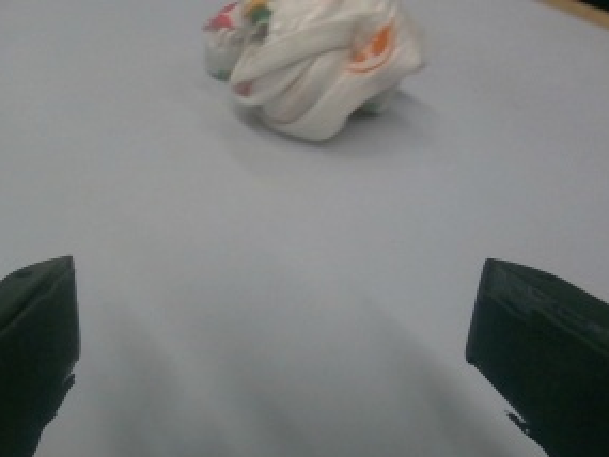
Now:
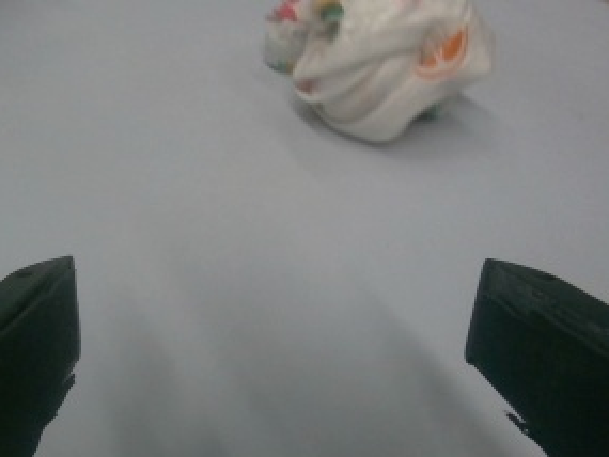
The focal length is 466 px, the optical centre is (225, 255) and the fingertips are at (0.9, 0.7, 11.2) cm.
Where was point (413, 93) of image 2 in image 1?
[347, 89]
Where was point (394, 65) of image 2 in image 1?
[325, 62]
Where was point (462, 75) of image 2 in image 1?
[393, 69]
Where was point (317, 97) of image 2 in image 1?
[254, 99]
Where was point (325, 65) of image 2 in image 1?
[258, 65]
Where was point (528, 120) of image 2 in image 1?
[466, 112]
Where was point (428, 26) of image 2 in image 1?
[354, 23]
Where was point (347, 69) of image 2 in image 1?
[280, 69]
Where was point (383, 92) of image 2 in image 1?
[318, 90]
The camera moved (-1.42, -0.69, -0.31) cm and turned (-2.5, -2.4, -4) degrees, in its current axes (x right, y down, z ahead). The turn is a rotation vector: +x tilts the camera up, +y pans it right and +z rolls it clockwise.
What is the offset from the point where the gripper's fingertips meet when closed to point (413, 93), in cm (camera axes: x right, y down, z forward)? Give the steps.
Same point in image 1: (347, 89)
Lens distortion: small
Corrected for the turn = (347, 89) rotated by (2.5, 2.4, 4) degrees = (383, 73)
Parallax in x = 383 - 413 = -30 px
Pixels from centre = 383 - 225 = 158 px
Depth = (focal length * move right - pixels from centre * move ahead) / parallax = (466 * (-1.42) - 158 * (-0.31)) / (-30) = (-661.72 - (-48.98)) / (-30) = -612.74 / (-30) = 20.4 cm
Right of the camera = (x - centre x) * depth / focal length = (413 - 225) * 20.4 / 466 = 8.2 cm
Down from the camera = (y - centre y) * depth / focal length = (93 - 255) * 20.4 / 466 = -7.1 cm
Offset = (right, down, depth) - fingertips = (8.2, -7.1, 20.4) - (0.9, 0.7, 11.2) = (7.3, -7.8, 9.2) cm
Between the fingers? no
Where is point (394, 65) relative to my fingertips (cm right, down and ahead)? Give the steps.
Same point in image 1: (325, 62)
Lens distortion: small
Corrected for the turn = (325, 62) rotated by (2.5, 2.4, 4) degrees = (362, 44)
Parallax in x = 362 - 394 = -32 px
Pixels from centre = 362 - 225 = 137 px
Depth = (focal length * move right - pixels from centre * move ahead) / parallax = (466 * (-1.42) - 137 * (-0.31)) / (-32) = (-661.72 - (-42.47)) / (-32) = -619.25 / (-32) = 19.4 cm
Right of the camera = (x - centre x) * depth / focal length = (394 - 225) * 19.4 / 466 = 7.0 cm
Down from the camera = (y - centre y) * depth / focal length = (65 - 255) * 19.4 / 466 = -7.9 cm
Offset = (right, down, depth) - fingertips = (7.0, -7.9, 19.4) - (0.9, 0.7, 11.2) = (6.1, -8.6, 8.2) cm
Between the fingers? no
